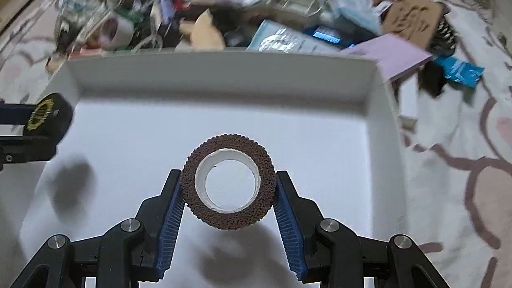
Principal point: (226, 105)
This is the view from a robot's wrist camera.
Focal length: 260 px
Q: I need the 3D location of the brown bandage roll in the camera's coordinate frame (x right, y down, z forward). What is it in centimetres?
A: (0.4, 1.6, 11.4)
